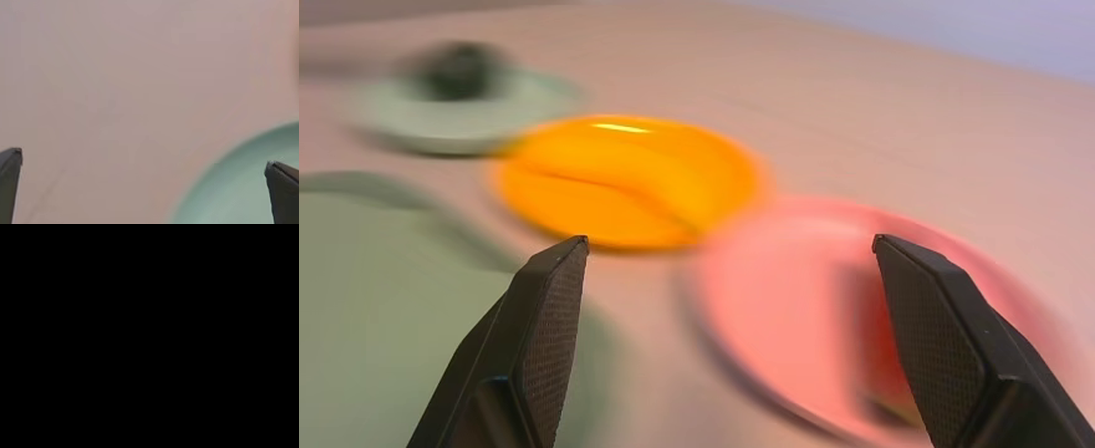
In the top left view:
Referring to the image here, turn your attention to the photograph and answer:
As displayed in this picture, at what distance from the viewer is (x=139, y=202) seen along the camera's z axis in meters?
0.334

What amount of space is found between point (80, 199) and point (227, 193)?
0.152 metres

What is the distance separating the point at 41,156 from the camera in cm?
44.1

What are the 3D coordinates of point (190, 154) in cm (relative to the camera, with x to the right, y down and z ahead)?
(2.9, 3.1, 32.5)

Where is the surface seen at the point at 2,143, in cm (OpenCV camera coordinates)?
(-17.2, 3.6, 49.6)

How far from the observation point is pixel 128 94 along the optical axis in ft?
1.304

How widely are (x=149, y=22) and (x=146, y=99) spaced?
85 mm

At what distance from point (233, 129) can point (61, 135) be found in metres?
0.193

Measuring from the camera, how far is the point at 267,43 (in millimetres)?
326

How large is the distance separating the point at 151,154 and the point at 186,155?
34 mm

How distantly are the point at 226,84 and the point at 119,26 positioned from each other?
159mm

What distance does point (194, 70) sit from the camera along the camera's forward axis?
0.359 meters

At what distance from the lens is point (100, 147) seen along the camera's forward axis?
391mm

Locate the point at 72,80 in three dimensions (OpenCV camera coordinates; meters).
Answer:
(-0.083, -0.032, 0.461)

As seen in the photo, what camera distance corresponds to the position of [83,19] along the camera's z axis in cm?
49.9

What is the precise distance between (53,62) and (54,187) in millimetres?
160

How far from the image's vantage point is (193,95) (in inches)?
13.73

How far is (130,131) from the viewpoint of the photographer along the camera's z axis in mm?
374
